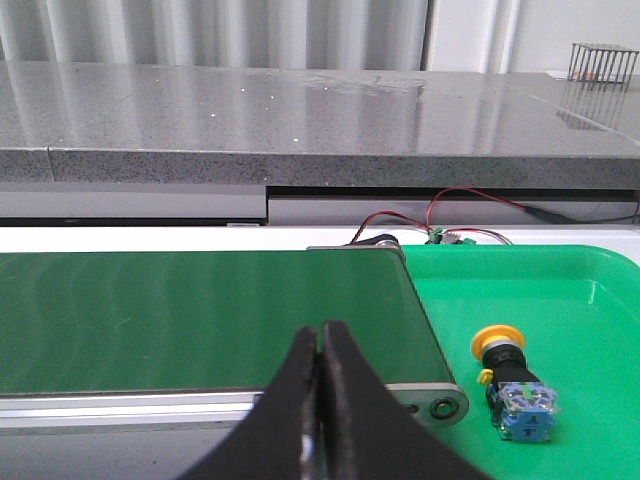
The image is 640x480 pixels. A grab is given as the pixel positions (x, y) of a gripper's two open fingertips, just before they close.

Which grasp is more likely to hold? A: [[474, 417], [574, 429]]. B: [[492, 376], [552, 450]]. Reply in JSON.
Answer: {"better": "A", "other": "blocked"}

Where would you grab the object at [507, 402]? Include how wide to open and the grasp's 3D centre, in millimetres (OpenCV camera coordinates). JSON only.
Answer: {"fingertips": [[459, 389], [573, 432]], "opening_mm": 72, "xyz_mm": [130, 120, 329]}

